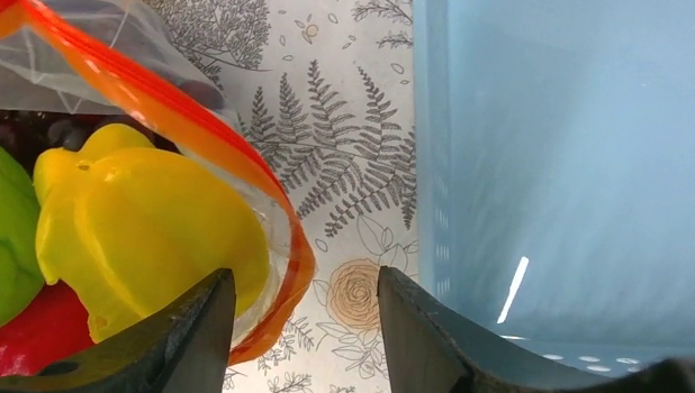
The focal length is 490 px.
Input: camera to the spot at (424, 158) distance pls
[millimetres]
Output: 269 millimetres
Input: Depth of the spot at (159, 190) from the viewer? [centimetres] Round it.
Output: 12 centimetres
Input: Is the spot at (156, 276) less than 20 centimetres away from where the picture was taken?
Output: yes
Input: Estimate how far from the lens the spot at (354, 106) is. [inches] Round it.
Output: 11 inches
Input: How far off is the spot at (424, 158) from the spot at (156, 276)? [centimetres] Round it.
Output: 18 centimetres
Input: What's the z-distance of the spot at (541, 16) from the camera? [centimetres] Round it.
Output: 27 centimetres
